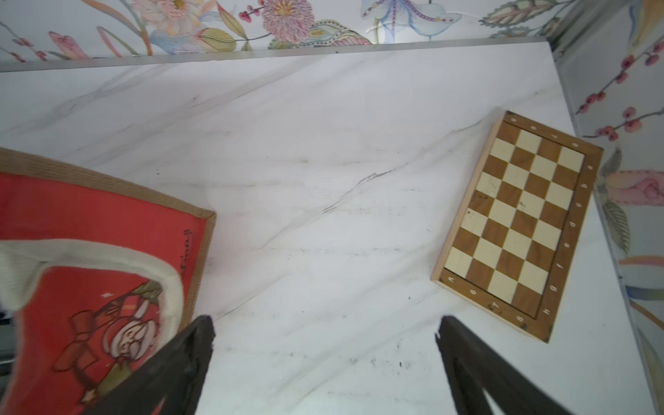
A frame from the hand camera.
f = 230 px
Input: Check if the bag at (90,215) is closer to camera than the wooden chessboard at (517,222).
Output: Yes.
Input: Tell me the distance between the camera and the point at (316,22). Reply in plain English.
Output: It's 398 millimeters away.
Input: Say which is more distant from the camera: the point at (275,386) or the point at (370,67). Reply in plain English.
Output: The more distant is the point at (370,67).
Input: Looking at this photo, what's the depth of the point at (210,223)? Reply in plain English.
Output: 339 millimeters from the camera.
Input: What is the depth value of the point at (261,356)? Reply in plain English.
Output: Depth: 294 millimeters.
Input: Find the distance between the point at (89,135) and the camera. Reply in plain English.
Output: That's 401 millimeters.
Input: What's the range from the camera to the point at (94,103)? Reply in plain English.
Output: 418 millimeters from the camera.
